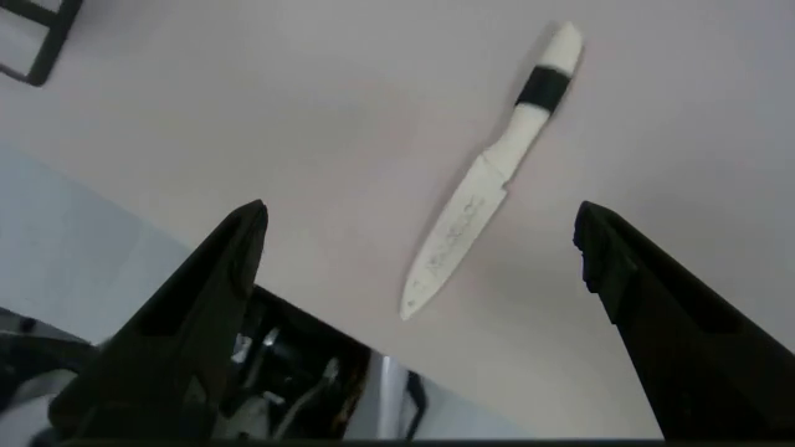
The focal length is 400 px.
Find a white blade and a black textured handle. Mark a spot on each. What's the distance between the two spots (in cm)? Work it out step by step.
White blade: pixel (478, 194), depth ~ 24.1 cm
Black textured handle: pixel (544, 86), depth ~ 22.8 cm
Difference in the image plane ~ 7.0 cm
Depth difference = 24.1 - 22.8 = 1.3 cm
Total distance = sqrt(difference in the image plane**2 + depth difference**2) = sqrt(7.0**2 + 1.3**2) = 7.1 cm
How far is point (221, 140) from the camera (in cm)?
27.1
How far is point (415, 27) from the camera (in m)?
0.247
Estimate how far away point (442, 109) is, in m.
0.246
